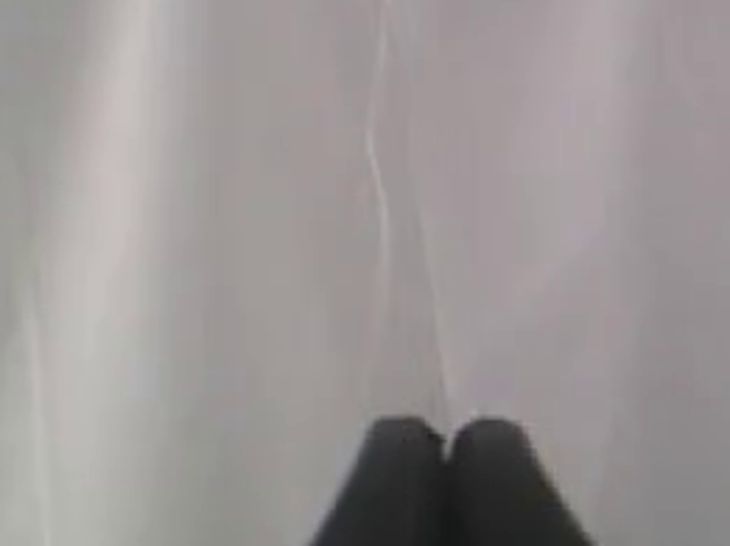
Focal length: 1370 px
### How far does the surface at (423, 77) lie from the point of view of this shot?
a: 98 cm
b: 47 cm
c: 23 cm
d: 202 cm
b

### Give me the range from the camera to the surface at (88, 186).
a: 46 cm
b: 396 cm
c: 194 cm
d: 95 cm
a

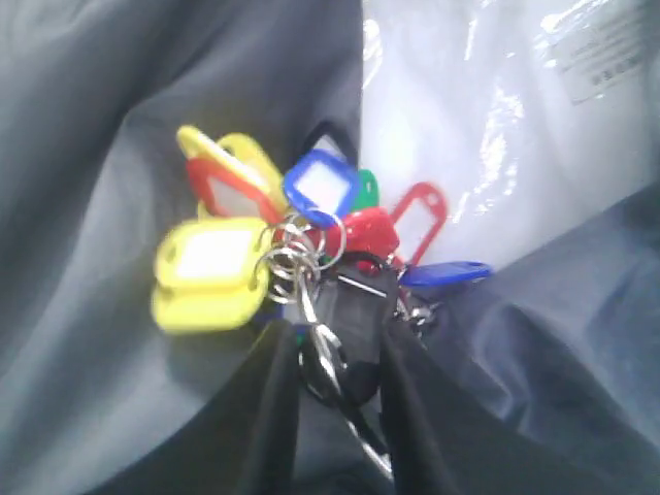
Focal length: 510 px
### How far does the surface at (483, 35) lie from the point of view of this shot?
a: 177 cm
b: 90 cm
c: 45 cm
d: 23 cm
d

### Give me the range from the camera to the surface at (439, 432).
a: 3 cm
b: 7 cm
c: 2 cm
b

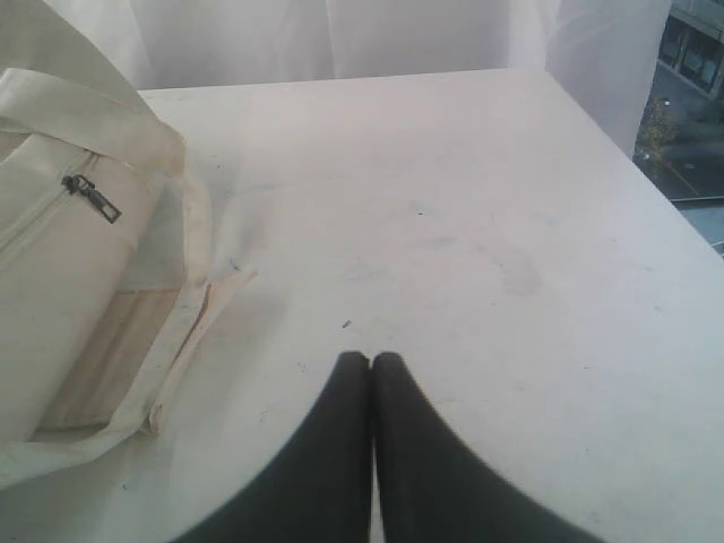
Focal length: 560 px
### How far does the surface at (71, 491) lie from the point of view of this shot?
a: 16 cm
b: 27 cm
b

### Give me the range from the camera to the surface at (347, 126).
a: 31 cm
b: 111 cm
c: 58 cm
c

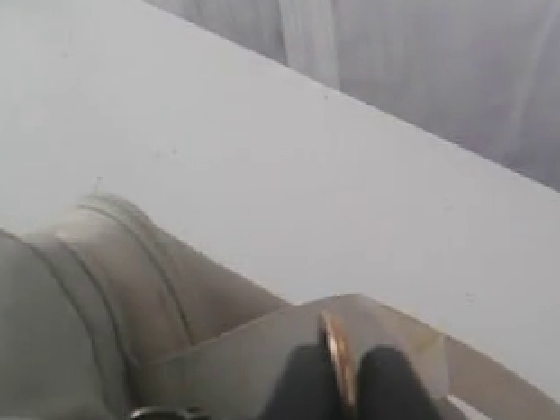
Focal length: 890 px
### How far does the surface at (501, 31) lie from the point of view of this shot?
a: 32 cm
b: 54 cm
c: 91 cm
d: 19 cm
b

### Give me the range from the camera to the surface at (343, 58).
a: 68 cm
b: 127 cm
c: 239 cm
a

